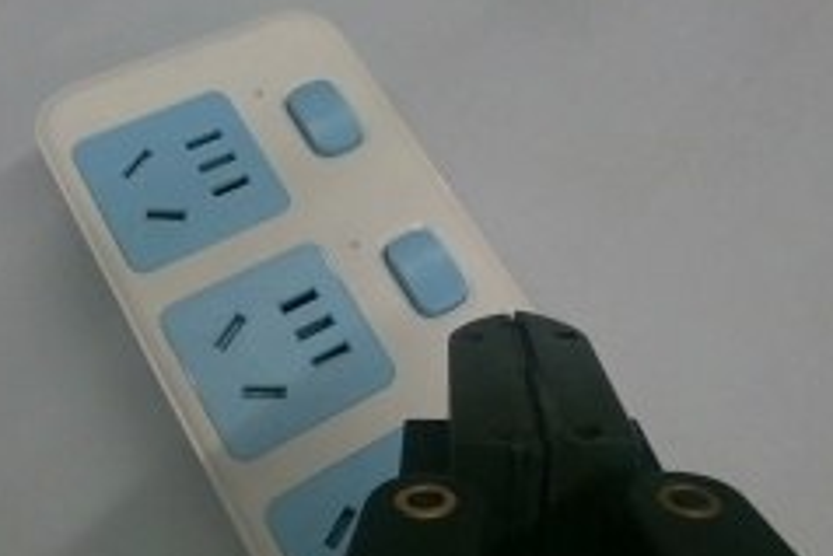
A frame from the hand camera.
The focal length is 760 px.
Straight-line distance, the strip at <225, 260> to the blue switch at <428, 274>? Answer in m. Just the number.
0.040
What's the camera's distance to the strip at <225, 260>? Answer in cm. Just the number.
14.9
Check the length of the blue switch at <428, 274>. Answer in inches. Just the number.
0.7
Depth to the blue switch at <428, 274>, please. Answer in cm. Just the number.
15.4
